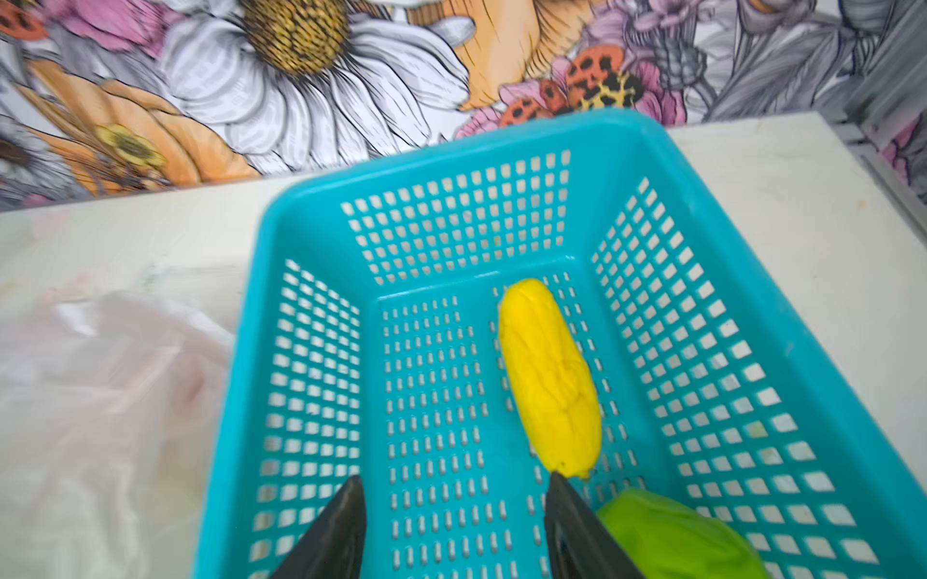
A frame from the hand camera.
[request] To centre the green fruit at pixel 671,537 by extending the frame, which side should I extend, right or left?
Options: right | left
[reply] right
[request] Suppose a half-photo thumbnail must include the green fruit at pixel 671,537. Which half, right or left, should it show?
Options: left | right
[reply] right
